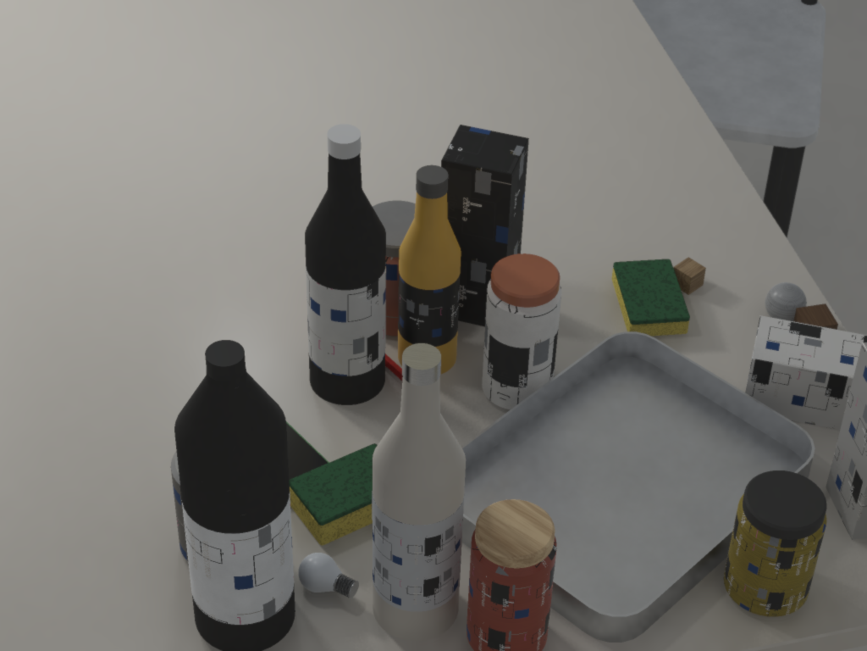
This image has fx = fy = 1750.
1. Looking at this photo, is the box at (484, 208) or the bottle at (236, 506) farther from where the picture was taken?
box
2. How far off is the surface at (486, 145) from whoever took this picture in metres? Leave out the unit.
1.72
3. Is the jar at (520, 328) more than 4 m from where the picture was taken? Write 1 for yes and 0 for no.
0
